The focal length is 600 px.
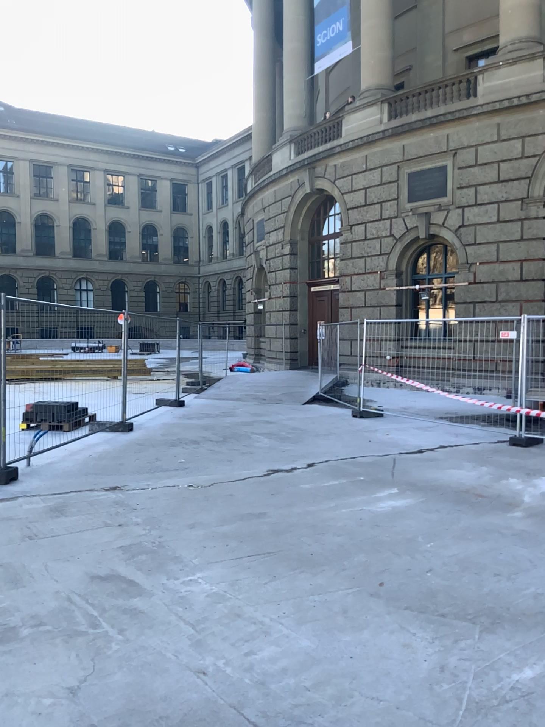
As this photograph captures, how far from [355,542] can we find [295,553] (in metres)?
0.52

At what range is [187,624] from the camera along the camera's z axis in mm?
3168

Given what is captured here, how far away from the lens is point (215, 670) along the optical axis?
2.75 m

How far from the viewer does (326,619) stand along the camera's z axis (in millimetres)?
3266

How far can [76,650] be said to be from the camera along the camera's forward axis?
114 inches

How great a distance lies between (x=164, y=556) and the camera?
13.6ft

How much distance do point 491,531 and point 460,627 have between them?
5.53ft

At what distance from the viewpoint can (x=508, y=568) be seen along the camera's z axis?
13.1 feet

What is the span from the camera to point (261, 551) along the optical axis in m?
4.28

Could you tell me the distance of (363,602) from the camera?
3484 millimetres

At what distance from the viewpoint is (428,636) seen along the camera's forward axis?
122 inches

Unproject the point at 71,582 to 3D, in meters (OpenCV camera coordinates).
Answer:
(-1.24, 1.40, 3.68)

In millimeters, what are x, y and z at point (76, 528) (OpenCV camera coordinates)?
(-1525, 1352, 4664)

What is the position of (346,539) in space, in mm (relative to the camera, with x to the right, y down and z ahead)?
(573, 1406, 4551)
